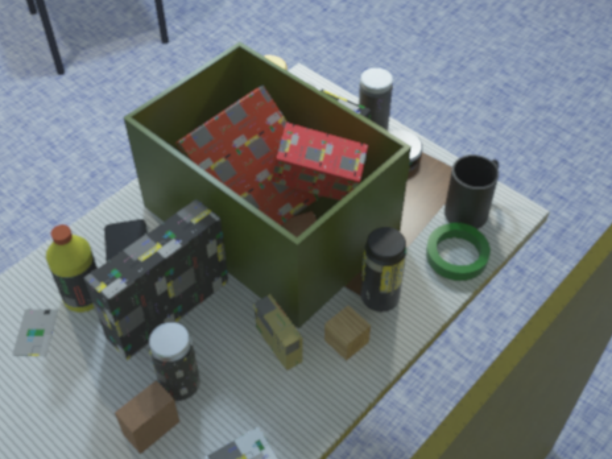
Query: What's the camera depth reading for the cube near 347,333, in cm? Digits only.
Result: 125
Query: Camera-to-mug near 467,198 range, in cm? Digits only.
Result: 138
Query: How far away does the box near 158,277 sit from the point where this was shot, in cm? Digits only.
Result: 121
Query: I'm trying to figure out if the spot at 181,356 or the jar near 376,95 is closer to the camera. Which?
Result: spot at 181,356
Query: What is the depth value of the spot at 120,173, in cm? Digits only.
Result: 253
